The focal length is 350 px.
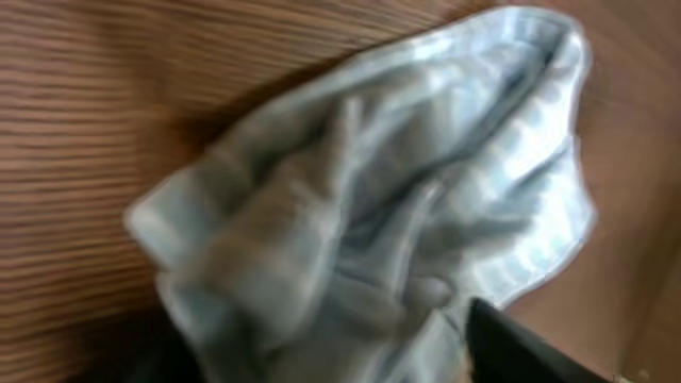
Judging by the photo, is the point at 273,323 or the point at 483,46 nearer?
the point at 273,323

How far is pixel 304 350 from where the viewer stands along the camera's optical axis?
10.0 cm

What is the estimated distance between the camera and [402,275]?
12.0 cm

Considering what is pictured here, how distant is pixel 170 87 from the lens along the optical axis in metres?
0.08

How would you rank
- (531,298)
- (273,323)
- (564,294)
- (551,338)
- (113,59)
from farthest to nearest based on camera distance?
(551,338)
(564,294)
(531,298)
(273,323)
(113,59)

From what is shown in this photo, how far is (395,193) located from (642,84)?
24.3cm

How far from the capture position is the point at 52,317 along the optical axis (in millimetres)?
77

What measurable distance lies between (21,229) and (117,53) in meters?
0.04

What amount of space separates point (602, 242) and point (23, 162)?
0.40m

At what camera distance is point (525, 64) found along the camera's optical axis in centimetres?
14.0

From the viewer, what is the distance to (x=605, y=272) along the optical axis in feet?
1.19

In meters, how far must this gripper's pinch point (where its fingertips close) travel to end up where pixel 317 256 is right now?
0.02

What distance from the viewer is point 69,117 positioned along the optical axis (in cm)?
6.7

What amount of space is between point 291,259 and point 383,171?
43 millimetres

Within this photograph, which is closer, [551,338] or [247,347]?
[247,347]

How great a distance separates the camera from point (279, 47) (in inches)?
3.41

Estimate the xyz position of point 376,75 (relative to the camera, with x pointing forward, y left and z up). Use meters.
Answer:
(0.102, -0.010, 0.035)

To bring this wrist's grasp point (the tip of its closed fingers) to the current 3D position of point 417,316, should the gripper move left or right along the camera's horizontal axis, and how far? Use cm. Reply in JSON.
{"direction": "right", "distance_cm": 2.8}

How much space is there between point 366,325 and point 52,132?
9.5 centimetres

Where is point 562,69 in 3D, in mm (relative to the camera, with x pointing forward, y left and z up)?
(147, -95, 53)

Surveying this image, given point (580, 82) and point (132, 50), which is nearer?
point (132, 50)

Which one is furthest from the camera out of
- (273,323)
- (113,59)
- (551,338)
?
(551,338)

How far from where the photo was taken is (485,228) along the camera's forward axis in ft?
0.48

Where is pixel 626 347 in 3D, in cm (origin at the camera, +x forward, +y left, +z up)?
(65.7, -54.7, -29.8)

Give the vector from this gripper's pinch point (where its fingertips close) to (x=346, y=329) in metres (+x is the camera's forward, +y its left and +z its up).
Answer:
(0.012, -0.002, -0.009)

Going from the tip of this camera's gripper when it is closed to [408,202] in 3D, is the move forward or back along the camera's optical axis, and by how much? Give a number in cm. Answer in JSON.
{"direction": "forward", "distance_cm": 2.3}

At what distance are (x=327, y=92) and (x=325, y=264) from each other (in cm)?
4.9
